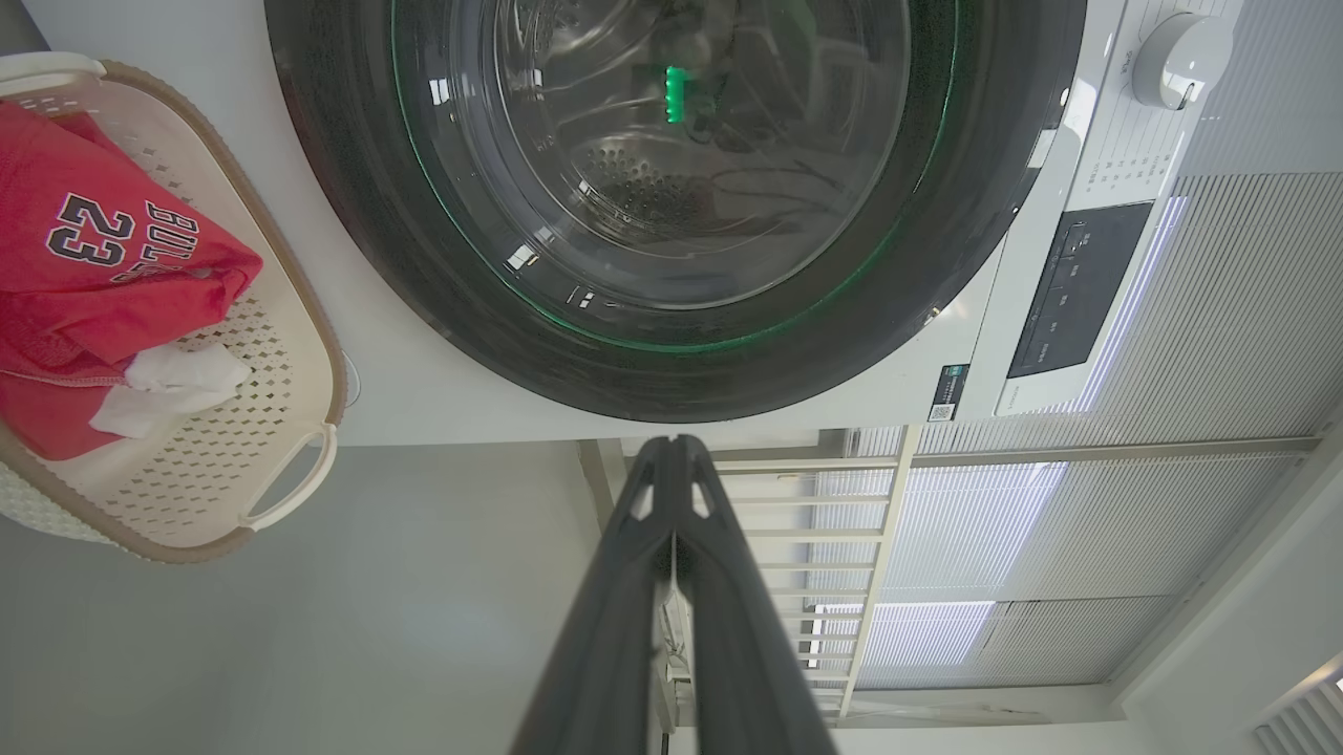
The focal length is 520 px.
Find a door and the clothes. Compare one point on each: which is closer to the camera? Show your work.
Door: pixel (420, 263), depth: about 38.4 cm
Clothes: pixel (93, 263), depth: about 27.3 cm
Comparison: 27.3 < 38.4
Answer: clothes
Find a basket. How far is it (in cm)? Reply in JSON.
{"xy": [304, 304], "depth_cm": 45.0}
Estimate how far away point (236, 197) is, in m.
0.392
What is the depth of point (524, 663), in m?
1.171
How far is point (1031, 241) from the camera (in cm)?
39.4
